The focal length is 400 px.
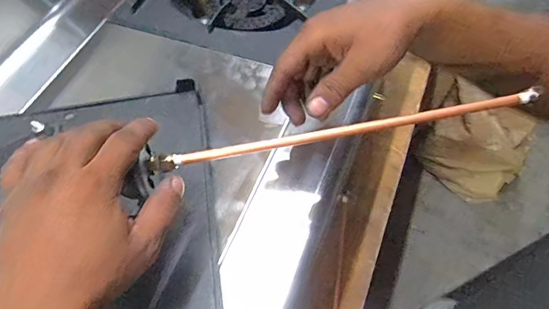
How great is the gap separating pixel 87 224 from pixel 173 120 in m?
0.216

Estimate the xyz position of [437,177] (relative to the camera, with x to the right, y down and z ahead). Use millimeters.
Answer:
(674, 96, 1644)

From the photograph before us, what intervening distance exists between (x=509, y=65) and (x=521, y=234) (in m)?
1.410

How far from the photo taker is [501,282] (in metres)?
0.292

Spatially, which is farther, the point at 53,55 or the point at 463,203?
the point at 463,203

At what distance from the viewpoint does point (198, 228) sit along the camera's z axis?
361 mm

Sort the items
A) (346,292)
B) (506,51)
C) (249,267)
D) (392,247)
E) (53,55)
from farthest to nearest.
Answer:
(392,247) > (249,267) > (346,292) > (53,55) > (506,51)

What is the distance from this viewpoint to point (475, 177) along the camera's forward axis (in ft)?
5.008

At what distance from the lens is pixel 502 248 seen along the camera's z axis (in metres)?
1.408

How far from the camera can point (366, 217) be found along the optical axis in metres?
0.681

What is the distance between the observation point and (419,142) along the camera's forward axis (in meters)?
1.441

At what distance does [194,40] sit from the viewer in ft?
1.685

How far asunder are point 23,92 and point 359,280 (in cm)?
54.6

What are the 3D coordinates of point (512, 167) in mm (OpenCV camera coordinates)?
(880, 47, 1477)

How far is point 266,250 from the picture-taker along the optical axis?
70.7 cm

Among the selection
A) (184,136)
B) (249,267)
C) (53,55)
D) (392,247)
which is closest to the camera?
(184,136)

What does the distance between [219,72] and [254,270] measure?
0.369 m

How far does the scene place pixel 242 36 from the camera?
20.51 inches

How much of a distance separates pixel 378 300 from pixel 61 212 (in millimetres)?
1423

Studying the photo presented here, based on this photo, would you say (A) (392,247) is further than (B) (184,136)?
Yes

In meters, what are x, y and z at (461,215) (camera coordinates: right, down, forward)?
(0.727, 0.238, 1.548)

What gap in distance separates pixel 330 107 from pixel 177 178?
0.130 metres

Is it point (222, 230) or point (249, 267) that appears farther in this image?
point (249, 267)
